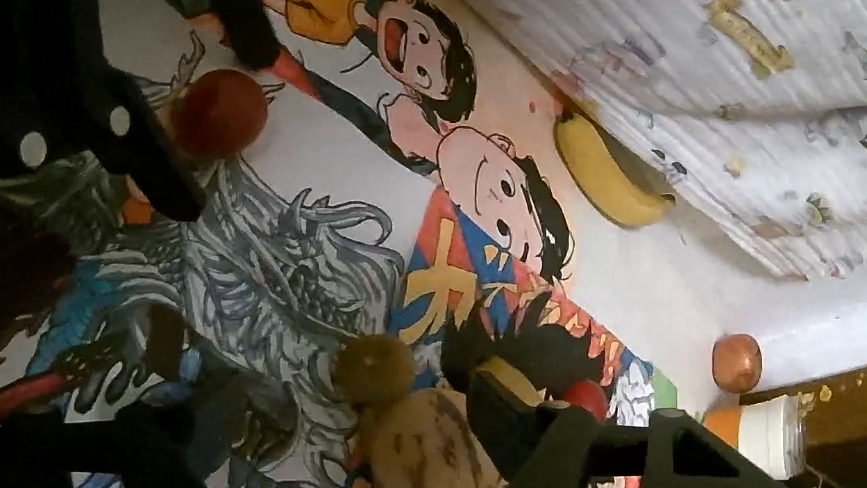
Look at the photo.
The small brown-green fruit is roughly 3.1 cm across.
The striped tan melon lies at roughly 15.8 cm from the camera.
